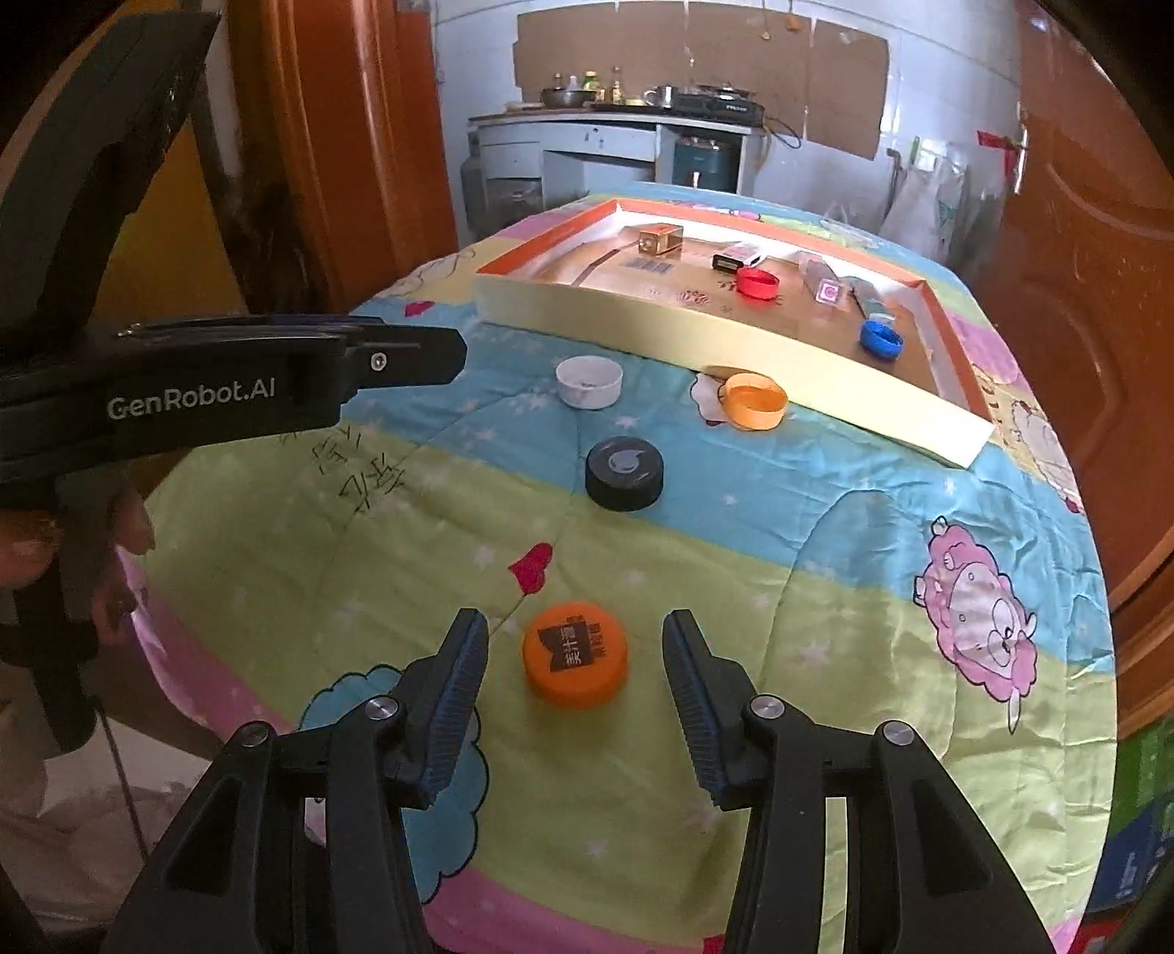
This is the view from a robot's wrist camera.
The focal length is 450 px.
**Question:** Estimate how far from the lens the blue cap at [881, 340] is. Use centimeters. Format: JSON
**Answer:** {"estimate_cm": 22.1}

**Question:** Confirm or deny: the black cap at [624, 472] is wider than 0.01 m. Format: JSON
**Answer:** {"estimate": true}

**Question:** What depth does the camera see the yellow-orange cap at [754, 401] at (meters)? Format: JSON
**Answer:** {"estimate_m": 0.194}

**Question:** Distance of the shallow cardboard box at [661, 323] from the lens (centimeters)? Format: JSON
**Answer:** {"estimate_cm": 21.1}

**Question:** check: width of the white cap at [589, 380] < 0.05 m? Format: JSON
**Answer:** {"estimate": true}

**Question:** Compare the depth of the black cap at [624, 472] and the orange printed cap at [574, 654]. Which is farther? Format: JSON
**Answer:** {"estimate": "black cap"}

